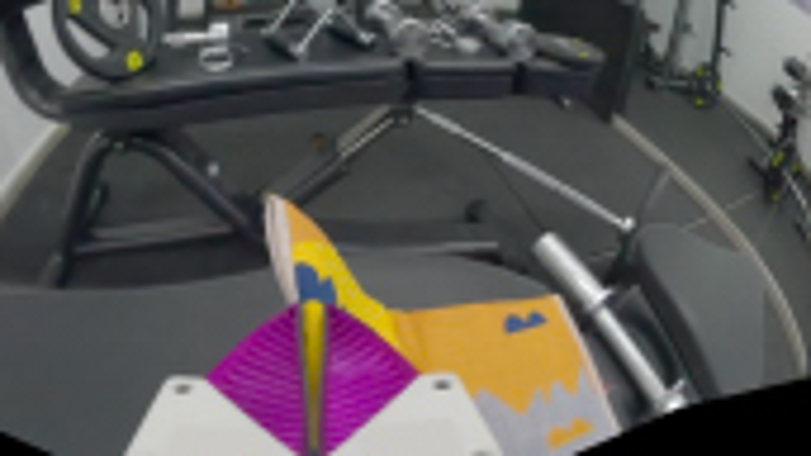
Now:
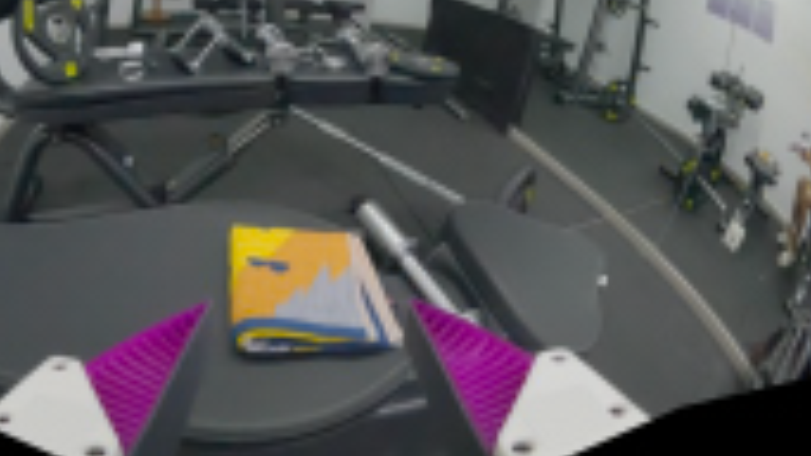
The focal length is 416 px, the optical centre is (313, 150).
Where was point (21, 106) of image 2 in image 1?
[72, 110]
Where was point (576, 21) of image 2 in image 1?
[658, 0]
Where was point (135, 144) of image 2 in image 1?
[217, 147]
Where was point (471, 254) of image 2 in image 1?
[673, 302]
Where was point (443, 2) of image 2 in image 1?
out of view
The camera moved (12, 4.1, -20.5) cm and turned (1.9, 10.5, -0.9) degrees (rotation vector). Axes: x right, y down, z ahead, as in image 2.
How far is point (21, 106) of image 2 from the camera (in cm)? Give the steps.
In image 1: (72, 110)
Lens distortion: too large to triangulate
Estimated depth ~ 80.3 cm
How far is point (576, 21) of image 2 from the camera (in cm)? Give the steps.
In image 1: (658, 0)
Lens distortion: too large to triangulate
Estimated depth ~ 447.9 cm
